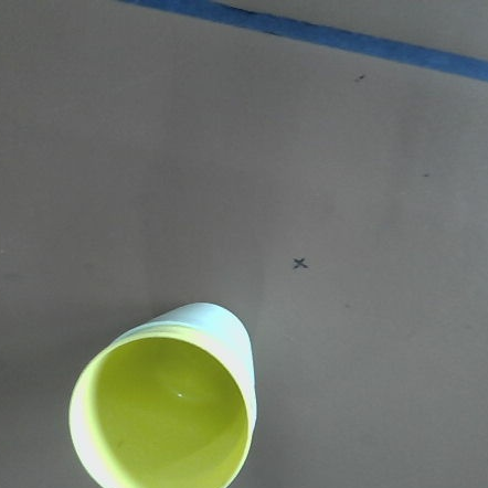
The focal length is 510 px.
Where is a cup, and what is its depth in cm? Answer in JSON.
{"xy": [163, 402], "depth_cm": 28.6}
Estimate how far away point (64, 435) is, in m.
0.321
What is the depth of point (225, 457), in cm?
23.5
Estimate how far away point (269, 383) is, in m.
0.308
